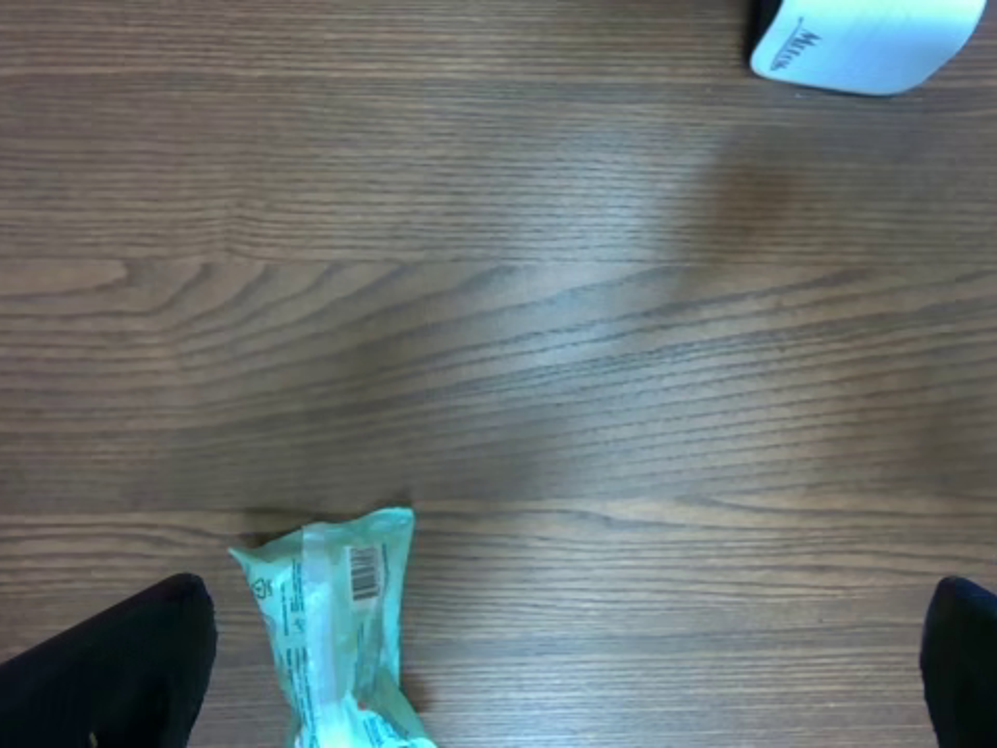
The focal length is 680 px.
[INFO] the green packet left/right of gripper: Left.
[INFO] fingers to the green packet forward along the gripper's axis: 17 centimetres.
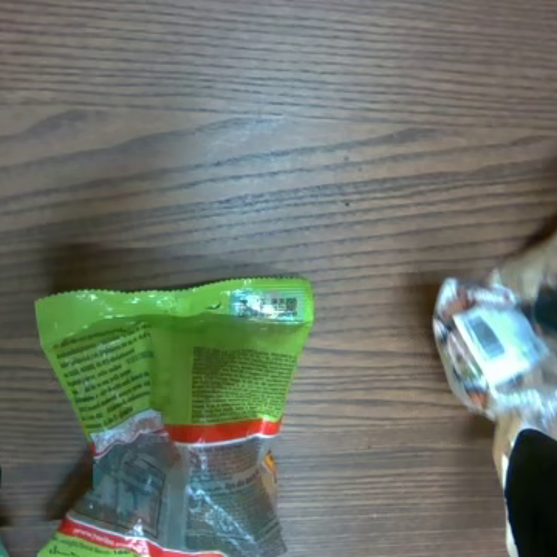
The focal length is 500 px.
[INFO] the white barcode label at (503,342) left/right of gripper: Right.
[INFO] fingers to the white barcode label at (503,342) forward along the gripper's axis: 17 centimetres.
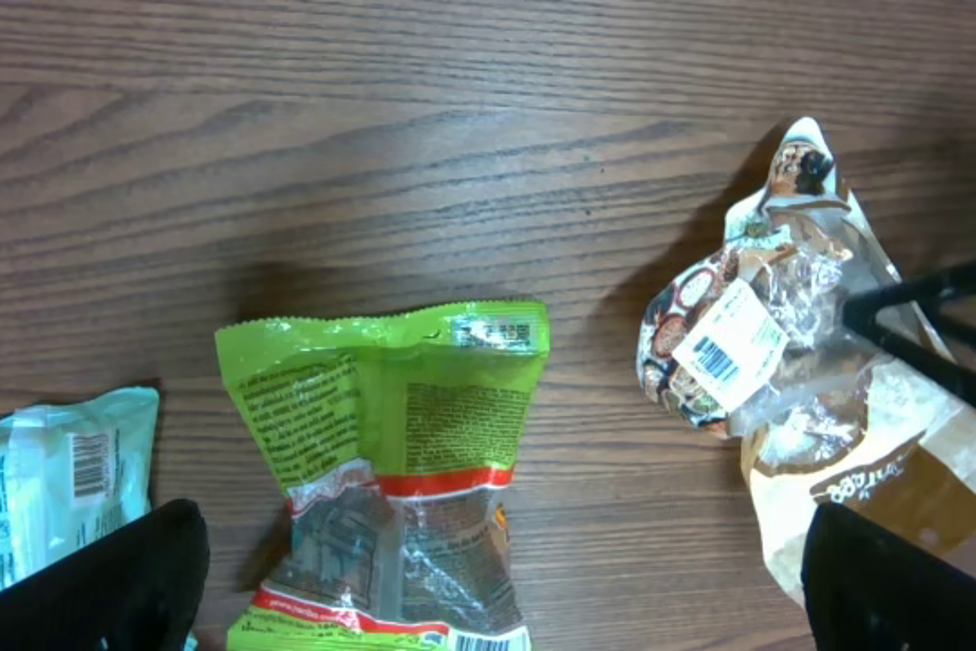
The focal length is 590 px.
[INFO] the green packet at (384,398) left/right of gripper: Left.
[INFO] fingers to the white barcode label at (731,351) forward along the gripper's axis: 15 centimetres.
